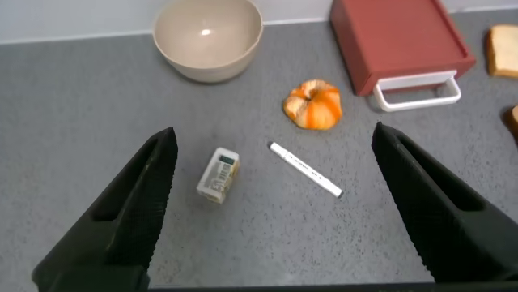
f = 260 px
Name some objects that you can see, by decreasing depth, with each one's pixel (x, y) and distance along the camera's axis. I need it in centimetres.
1. beige bowl: [205, 40], 55.2 cm
2. bread slice: [511, 116], 48.1 cm
3. red box with handle: [384, 45], 47.7 cm
4. white marker: [321, 181], 43.7 cm
5. white eraser: [217, 178], 41.0 cm

